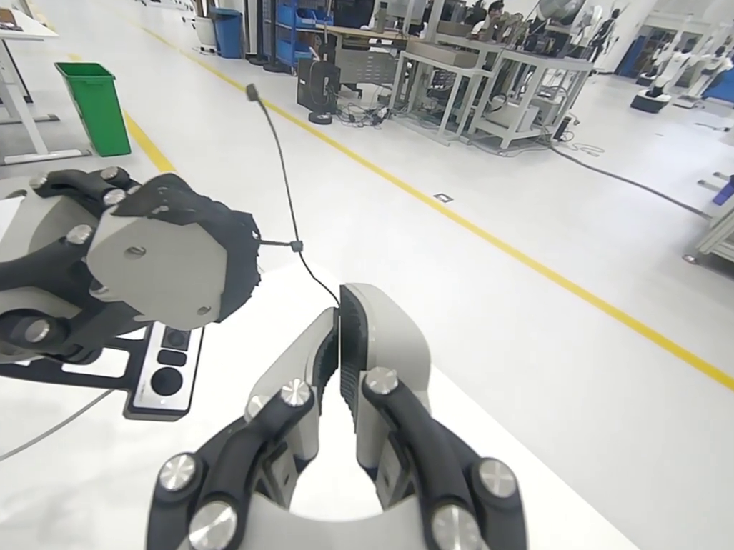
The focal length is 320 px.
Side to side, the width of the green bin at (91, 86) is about 0.25 m.
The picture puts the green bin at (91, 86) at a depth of 1.86 m.
